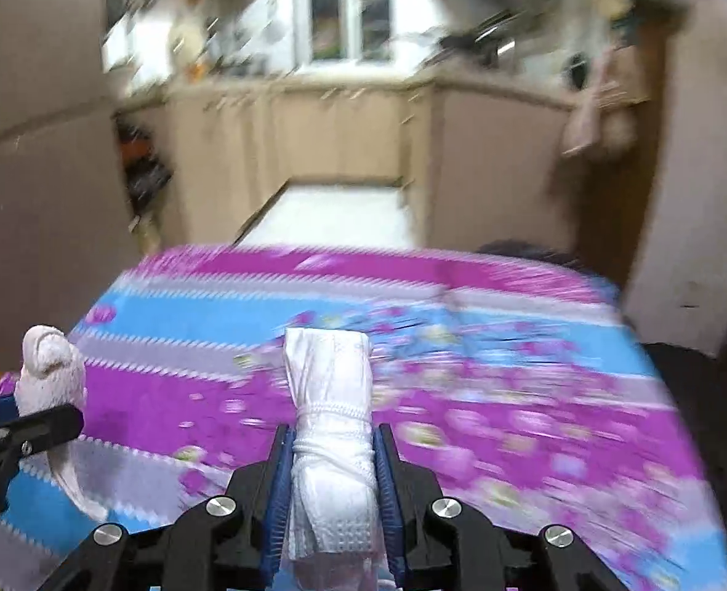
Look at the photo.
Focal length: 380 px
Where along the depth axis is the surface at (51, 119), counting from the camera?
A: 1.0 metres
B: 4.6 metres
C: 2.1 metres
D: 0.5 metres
D
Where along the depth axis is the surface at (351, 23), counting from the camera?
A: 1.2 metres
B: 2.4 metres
B
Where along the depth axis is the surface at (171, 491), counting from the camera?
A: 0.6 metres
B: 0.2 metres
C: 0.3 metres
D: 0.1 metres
B
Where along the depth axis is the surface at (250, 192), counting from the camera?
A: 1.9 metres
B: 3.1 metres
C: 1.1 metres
A
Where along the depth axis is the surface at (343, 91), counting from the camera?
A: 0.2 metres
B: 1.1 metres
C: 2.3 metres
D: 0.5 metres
C
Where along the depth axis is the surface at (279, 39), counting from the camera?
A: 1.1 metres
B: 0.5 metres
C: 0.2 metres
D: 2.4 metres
D
